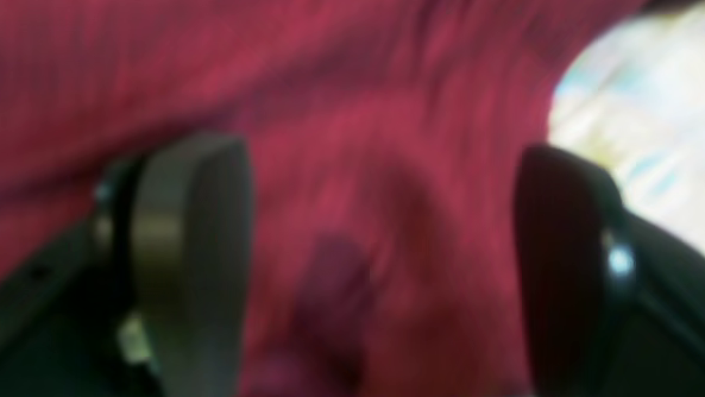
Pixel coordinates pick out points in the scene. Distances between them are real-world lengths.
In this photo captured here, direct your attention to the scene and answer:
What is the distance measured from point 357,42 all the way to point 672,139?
0.299ft

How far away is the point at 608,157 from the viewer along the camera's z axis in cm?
17.6

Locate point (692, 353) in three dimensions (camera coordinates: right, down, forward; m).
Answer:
(0.036, 0.016, 0.067)

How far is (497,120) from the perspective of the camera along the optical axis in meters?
0.179

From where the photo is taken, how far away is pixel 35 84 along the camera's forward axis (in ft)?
0.609

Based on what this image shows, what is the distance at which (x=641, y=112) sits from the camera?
178 mm

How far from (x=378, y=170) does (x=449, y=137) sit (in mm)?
22

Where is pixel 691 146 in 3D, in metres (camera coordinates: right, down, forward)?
(0.093, -0.014, 0.175)

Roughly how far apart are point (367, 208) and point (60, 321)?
0.106 m

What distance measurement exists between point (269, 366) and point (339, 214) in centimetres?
4.4

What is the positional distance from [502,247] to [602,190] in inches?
3.50

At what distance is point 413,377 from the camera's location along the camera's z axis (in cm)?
16.6

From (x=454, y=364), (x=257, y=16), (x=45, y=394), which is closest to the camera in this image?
(x=45, y=394)

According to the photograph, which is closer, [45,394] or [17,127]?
[45,394]

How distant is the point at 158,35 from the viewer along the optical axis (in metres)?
0.188

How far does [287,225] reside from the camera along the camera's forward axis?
0.175 metres

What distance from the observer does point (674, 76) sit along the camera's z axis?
18.0 cm

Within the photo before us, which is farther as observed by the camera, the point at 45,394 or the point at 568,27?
the point at 568,27

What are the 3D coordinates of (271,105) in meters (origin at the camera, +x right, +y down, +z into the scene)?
(-0.022, -0.026, 0.182)

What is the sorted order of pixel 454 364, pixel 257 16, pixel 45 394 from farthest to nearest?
1. pixel 257 16
2. pixel 454 364
3. pixel 45 394

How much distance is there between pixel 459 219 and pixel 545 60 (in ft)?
0.171

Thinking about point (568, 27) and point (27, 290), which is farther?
point (568, 27)

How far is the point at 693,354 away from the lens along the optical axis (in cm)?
6.7
